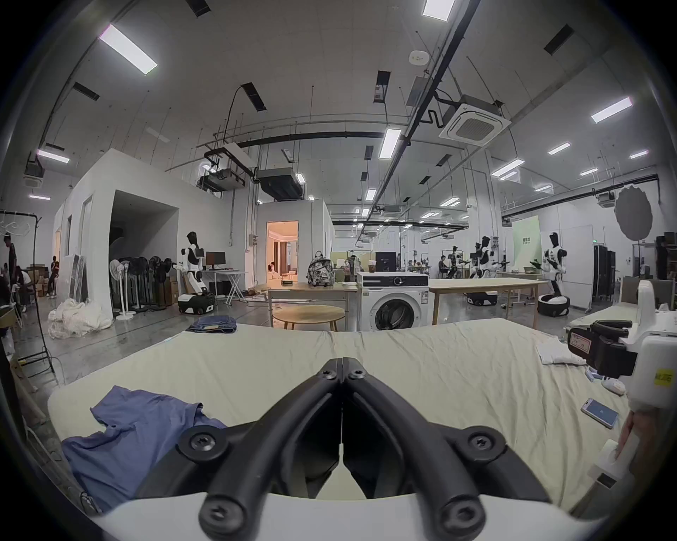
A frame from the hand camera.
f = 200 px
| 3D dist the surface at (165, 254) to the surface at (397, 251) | 823.1 centimeters |
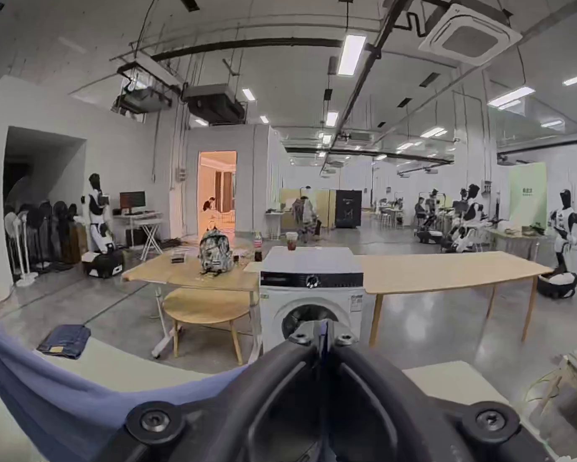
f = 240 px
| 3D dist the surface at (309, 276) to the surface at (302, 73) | 743.3 centimeters |
